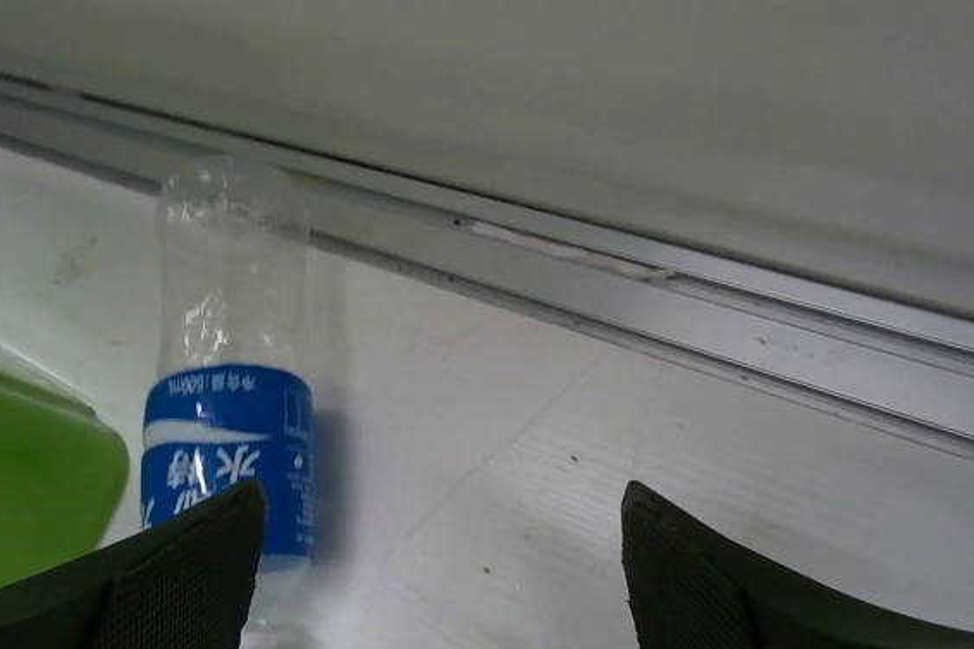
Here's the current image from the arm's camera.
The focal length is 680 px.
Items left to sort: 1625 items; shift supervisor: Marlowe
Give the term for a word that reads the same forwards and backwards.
Such a word is called a palindrome.
How far does the TCP still need to travel forward to reach the level of the blue-labelled bottle at (231, 395) in centimeters?
6.8
Is the target, the blue-labelled bottle at (231, 395), left or right of where the fingers are?
left
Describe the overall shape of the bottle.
The bottle is a long, roughly cylindrical shape with gently curved sides.
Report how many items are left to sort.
There are 1625 items left to sort.
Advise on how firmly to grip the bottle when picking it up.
Grip it gently but securely around the middle, because the thin plastic could crumple if squeezed hard.
Determine the axial distance between the fingertips and the metal rail at (608, 274). (in centimeters)
13.8
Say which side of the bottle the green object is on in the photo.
The green object is to the left of the bottle.
